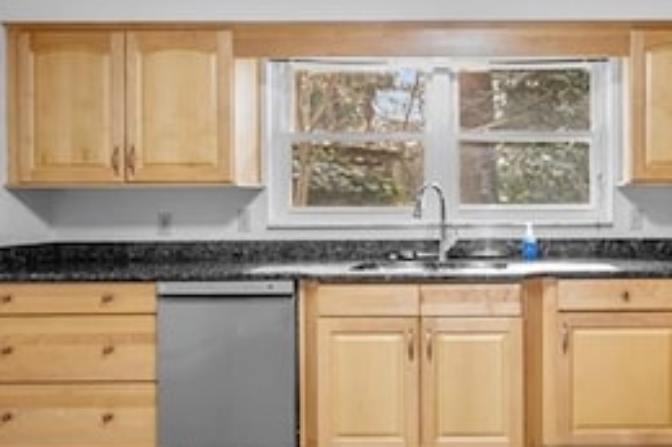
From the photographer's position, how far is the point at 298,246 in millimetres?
4164

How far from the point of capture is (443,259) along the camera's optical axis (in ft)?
12.6

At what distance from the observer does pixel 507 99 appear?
13.1 feet

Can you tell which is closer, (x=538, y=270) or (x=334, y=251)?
(x=538, y=270)

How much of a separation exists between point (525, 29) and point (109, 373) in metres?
2.46

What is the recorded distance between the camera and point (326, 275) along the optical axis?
356 cm

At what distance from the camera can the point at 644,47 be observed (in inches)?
136

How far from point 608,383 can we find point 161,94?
2.50 m

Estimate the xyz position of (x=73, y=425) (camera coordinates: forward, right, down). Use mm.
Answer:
(3884, -1100, 889)

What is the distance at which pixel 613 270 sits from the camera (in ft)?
10.8

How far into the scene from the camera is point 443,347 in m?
3.44

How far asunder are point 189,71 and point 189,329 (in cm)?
122

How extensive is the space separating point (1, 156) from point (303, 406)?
190cm

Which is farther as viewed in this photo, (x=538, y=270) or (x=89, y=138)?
(x=89, y=138)

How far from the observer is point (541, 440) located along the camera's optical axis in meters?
3.41

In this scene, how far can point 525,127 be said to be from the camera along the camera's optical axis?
396 cm

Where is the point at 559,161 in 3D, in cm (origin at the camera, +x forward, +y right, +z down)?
(393, 117, -32)

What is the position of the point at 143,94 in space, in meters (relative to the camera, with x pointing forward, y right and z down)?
(4.04, -0.86, -0.62)

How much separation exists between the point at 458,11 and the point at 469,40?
0.53 ft

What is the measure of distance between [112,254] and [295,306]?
1239mm
